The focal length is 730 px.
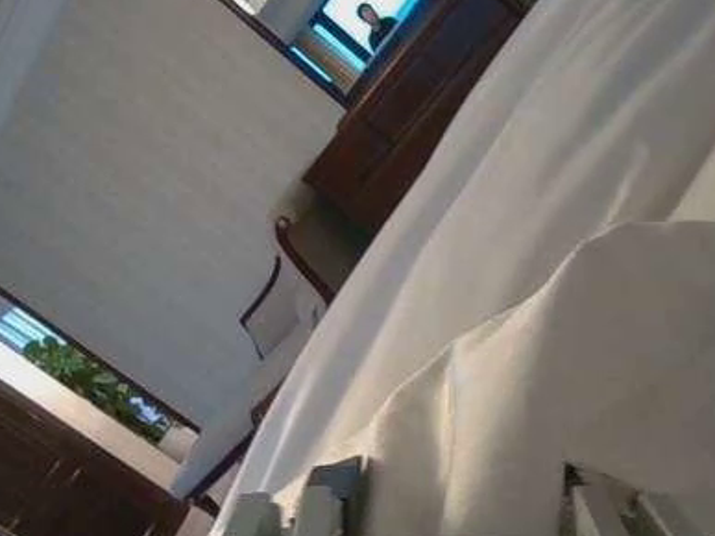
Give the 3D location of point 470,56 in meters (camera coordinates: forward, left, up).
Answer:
(2.805, -0.435, 0.809)

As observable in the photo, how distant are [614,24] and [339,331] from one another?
0.892 ft

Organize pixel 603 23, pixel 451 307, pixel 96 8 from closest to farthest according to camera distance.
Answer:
1. pixel 451 307
2. pixel 603 23
3. pixel 96 8

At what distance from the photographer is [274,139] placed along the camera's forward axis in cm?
367.0

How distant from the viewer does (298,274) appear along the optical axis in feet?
10.506

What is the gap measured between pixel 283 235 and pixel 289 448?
263.6 cm

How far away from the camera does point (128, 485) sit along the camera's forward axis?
4975 millimetres

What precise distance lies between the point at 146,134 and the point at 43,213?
0.857 m

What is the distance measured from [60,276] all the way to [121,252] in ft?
1.512

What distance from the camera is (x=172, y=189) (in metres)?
3.924

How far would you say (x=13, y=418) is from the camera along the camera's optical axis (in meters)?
4.846

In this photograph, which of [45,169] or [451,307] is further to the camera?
[45,169]

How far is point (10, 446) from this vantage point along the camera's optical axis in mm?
4723

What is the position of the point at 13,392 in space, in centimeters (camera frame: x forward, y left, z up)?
(492.1, 229.1, -84.1)

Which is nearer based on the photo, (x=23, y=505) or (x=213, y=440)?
(x=213, y=440)

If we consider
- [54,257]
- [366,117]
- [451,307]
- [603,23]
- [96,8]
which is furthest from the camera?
[54,257]

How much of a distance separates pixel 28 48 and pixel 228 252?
1380mm

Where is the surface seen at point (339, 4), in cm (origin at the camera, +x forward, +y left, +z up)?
(328.5, 7.7, 116.1)

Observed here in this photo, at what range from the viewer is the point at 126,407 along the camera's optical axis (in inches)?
225.38

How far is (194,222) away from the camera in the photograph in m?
3.985

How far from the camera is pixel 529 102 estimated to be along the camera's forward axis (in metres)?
0.492

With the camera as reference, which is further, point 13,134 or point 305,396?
point 13,134

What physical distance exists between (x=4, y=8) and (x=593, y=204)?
12.678ft
